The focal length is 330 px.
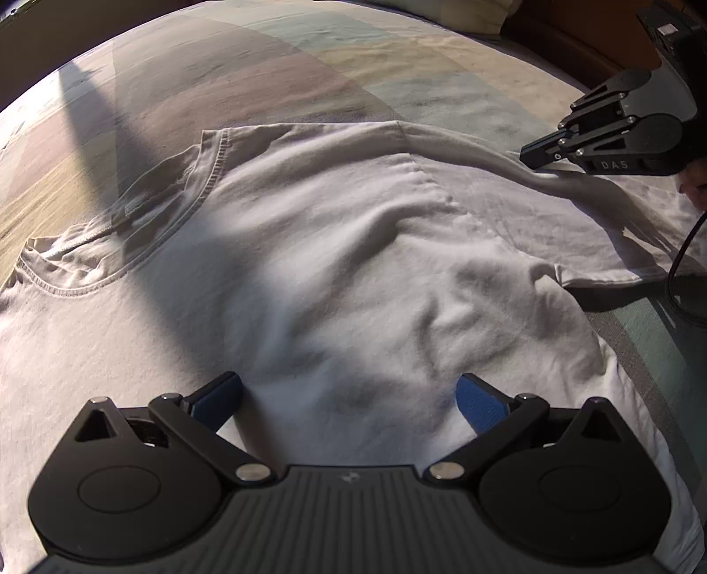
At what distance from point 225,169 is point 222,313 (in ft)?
0.359

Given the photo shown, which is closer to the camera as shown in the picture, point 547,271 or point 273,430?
point 273,430

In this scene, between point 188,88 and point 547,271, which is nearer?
point 547,271

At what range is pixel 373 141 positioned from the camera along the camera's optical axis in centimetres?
22.4

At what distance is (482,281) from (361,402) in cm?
8.9

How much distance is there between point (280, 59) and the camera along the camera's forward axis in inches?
12.13

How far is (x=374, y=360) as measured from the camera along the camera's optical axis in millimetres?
148

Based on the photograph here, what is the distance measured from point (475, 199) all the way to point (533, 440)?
165 mm

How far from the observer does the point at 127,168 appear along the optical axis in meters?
0.212

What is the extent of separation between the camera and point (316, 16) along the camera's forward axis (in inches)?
17.06

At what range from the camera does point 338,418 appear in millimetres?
136

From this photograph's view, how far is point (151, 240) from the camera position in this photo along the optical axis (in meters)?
0.176

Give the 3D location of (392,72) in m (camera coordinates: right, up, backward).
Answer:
(0.046, 0.247, -0.298)

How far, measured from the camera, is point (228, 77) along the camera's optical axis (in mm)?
285

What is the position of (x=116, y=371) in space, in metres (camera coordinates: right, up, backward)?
(-0.124, -0.039, -0.140)

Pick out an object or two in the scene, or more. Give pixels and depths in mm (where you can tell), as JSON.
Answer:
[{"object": "black cable", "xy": [671, 275]}, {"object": "white T-shirt", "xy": [332, 247], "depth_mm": 176}]

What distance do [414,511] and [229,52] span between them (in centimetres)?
49.4

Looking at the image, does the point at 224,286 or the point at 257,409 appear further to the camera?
the point at 224,286
